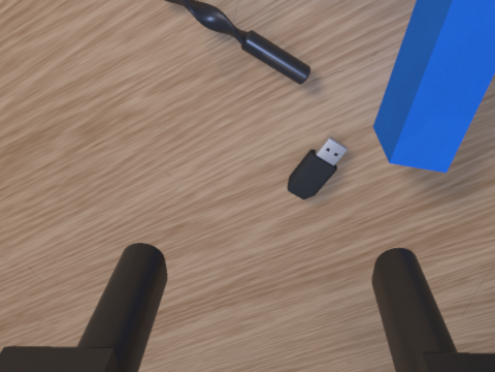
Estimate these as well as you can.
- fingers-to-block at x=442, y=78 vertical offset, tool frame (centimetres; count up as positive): 4.1
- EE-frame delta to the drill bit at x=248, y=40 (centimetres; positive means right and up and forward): -1.1, 4.9, 9.1
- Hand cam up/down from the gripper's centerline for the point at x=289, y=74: up
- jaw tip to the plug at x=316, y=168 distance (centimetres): 9.8
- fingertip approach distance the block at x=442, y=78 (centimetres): 6.3
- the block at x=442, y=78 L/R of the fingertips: right
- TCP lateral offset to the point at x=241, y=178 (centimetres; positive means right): -1.8
